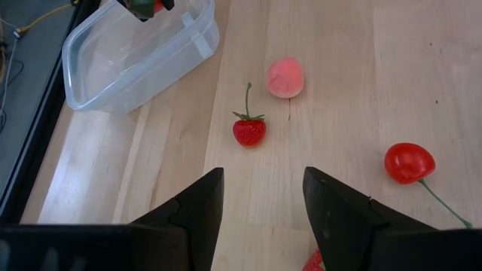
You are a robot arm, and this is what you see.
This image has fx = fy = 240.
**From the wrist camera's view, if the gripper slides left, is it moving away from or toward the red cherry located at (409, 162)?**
away from

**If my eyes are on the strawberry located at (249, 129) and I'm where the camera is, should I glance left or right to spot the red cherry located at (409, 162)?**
right

